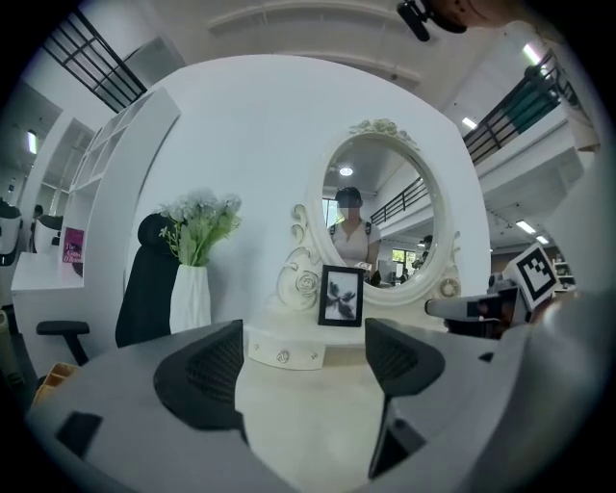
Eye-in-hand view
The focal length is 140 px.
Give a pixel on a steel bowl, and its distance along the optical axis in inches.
no steel bowl in this image

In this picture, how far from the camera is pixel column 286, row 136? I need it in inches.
20

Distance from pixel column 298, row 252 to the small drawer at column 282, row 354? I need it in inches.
10

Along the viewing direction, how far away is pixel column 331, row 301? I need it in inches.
14

